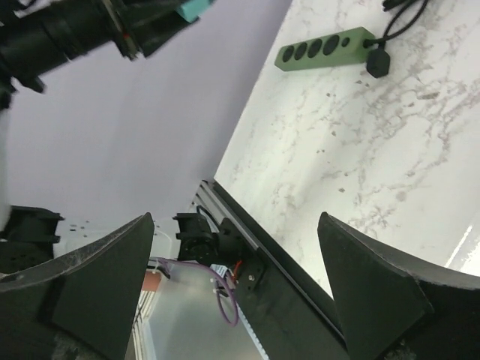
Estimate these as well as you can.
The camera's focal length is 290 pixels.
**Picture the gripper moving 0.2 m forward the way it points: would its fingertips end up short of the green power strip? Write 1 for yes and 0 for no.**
1

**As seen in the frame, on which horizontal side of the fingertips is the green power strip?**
right

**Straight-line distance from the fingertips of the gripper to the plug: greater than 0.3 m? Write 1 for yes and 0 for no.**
1

